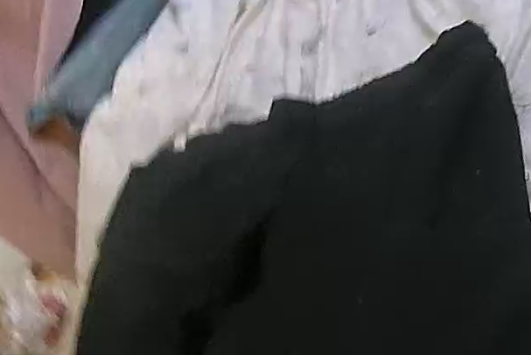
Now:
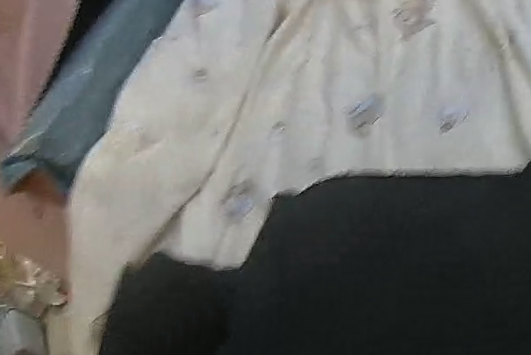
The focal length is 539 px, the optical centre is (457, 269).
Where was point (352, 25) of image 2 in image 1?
[297, 0]
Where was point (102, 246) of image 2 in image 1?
[110, 167]
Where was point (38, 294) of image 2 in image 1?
[24, 347]
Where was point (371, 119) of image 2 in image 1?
[317, 42]
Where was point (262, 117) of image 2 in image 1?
[234, 68]
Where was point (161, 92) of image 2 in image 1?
[154, 61]
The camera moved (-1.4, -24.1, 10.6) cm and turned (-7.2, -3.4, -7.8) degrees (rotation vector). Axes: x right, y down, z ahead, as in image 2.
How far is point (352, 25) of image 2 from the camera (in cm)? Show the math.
In image 1: (297, 0)
Lens distortion: too large to triangulate
Depth ≈ 56.8 cm
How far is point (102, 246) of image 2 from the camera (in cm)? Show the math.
In image 1: (110, 167)
Lens distortion: too large to triangulate
Depth ≈ 48.4 cm
